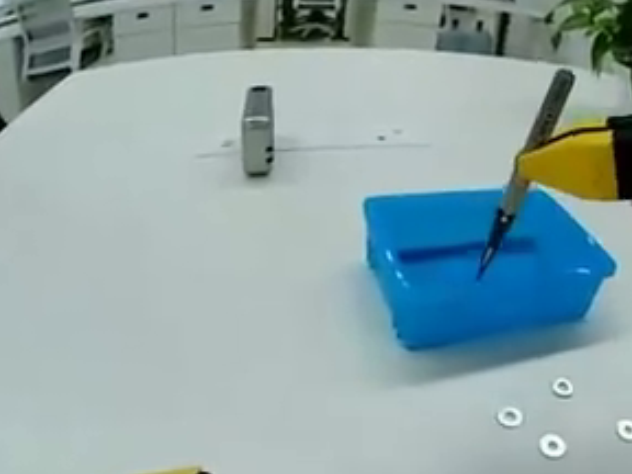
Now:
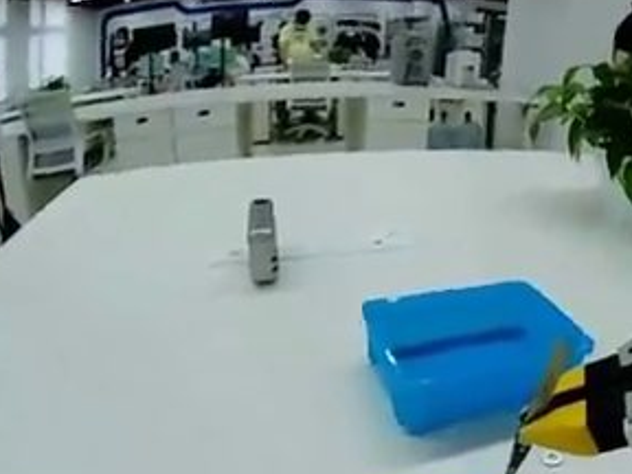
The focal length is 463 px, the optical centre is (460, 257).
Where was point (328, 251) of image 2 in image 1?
[328, 144]
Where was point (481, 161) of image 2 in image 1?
[495, 66]
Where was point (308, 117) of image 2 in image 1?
[315, 16]
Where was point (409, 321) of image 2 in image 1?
[413, 223]
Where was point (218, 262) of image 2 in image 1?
[210, 153]
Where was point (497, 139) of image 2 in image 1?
[508, 49]
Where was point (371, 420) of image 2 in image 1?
[367, 330]
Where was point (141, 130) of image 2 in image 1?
[141, 26]
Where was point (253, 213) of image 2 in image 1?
[250, 101]
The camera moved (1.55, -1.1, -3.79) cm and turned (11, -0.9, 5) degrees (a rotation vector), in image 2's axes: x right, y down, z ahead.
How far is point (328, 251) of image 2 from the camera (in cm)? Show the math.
In image 1: (328, 144)
Lens distortion: too large to triangulate
Depth ≈ 60.1 cm
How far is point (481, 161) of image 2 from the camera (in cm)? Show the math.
In image 1: (495, 66)
Lens distortion: too large to triangulate
Depth ≈ 113.2 cm
